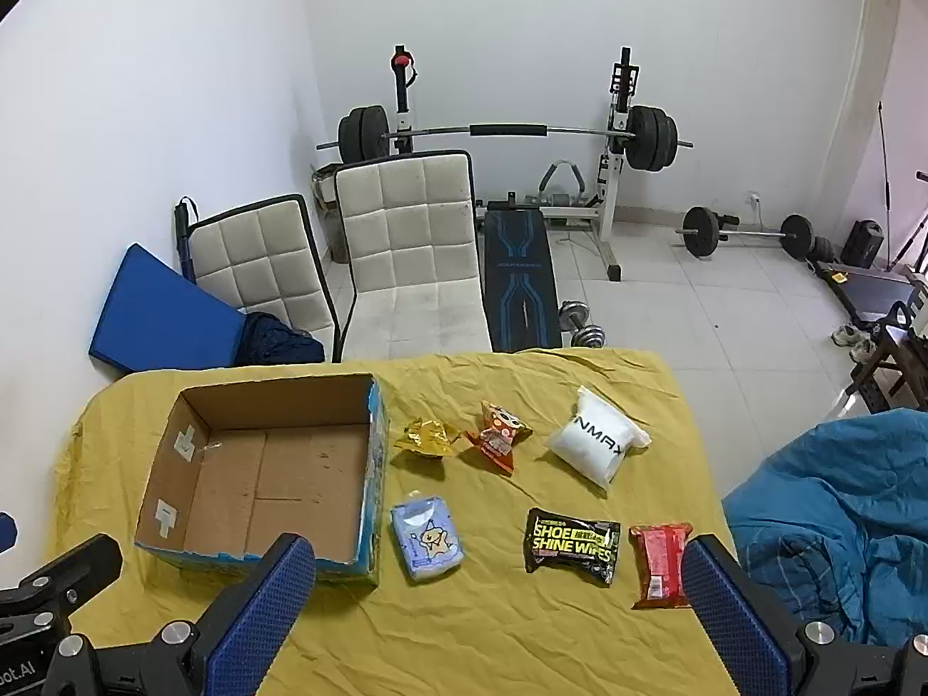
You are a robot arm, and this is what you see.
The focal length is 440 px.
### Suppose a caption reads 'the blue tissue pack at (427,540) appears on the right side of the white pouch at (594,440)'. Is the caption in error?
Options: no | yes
yes

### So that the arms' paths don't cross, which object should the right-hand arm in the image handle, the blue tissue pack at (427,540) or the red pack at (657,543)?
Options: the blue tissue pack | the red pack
the red pack

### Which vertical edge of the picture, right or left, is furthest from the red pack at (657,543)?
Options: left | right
left

